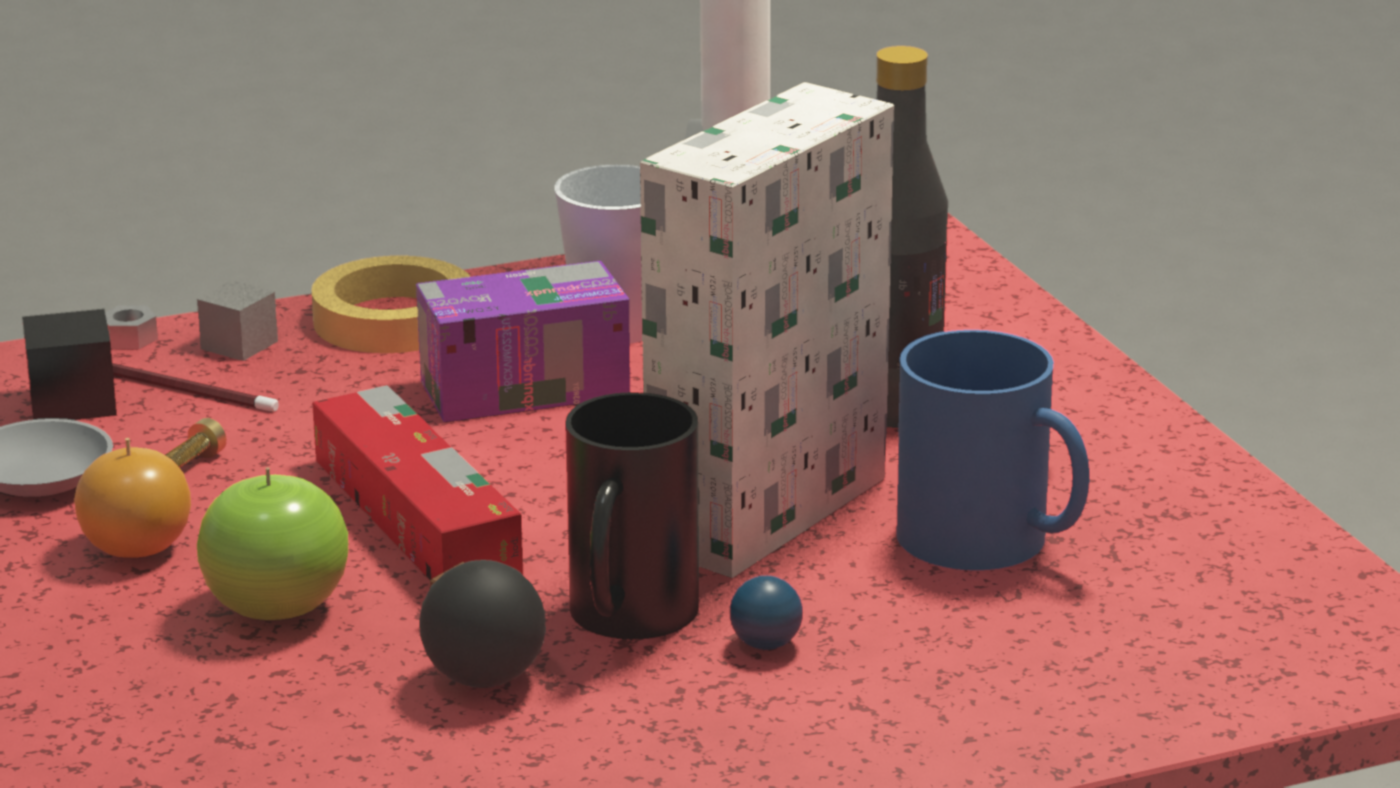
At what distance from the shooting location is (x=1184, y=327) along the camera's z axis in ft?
12.76

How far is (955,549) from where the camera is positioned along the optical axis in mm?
1824

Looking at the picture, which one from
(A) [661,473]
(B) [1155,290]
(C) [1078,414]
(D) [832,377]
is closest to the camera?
(A) [661,473]

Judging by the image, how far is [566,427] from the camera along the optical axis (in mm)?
1734

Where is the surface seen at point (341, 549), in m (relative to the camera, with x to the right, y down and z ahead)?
(-0.194, 0.084, 1.762)

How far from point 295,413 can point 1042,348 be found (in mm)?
482

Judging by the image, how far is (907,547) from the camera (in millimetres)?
1847

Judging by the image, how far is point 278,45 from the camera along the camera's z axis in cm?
482.9

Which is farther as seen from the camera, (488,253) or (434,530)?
(488,253)

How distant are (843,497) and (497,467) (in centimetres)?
21.2

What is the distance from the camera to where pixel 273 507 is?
5.721ft

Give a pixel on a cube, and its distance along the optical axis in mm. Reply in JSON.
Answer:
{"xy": [237, 320], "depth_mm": 2076}

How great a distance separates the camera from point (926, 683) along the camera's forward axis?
171.5cm

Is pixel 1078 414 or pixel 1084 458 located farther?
pixel 1078 414

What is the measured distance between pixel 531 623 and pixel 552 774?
0.295 ft

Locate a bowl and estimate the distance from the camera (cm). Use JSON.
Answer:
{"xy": [48, 455], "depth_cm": 195.5}

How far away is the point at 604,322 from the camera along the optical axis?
200.8 centimetres

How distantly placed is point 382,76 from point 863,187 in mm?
2949

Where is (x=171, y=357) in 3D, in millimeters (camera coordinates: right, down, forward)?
(-340, -23, 2093)
